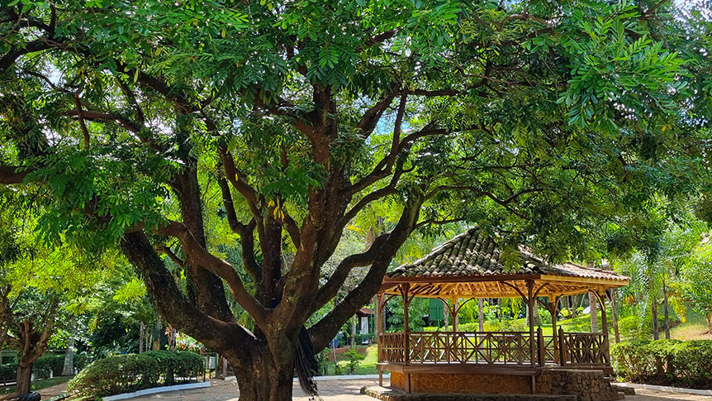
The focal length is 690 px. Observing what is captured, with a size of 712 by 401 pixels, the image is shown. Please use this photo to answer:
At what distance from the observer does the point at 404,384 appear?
62.1ft

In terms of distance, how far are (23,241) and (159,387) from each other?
33.2 ft

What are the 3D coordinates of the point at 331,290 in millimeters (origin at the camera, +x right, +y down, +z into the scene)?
(-407, 1477, 11452)

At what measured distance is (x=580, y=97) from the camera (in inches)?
217

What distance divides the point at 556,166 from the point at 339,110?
11.9 feet

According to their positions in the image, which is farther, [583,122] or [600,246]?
[600,246]

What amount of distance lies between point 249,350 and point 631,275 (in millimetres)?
18153

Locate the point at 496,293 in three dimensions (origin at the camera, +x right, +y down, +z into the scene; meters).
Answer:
(4.34, 2.89, 21.93)

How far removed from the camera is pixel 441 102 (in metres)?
11.6

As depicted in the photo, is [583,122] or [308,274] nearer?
[583,122]

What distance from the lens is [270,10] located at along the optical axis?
19.8 feet

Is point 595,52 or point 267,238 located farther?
point 267,238

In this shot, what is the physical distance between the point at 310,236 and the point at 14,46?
15.4ft

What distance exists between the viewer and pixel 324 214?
9.96 metres

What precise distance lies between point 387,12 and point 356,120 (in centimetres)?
591

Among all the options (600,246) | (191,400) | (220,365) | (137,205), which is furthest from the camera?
(220,365)

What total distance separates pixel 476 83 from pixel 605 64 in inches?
141

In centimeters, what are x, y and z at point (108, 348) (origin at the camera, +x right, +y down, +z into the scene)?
(-1354, 808, 3759)

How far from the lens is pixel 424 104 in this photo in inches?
519

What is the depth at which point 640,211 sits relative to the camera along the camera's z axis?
1025 cm

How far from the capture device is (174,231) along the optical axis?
9619mm

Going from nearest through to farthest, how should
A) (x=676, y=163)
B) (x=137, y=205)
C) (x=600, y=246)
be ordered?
(x=137, y=205)
(x=676, y=163)
(x=600, y=246)

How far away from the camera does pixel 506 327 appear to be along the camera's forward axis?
3443cm
